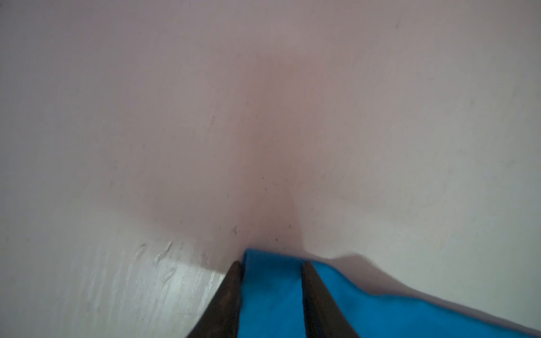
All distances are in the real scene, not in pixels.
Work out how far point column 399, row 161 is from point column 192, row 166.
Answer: 0.104m
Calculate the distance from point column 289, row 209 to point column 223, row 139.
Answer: 0.046m
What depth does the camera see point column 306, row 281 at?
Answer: 0.080m
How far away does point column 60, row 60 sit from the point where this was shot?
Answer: 0.078m
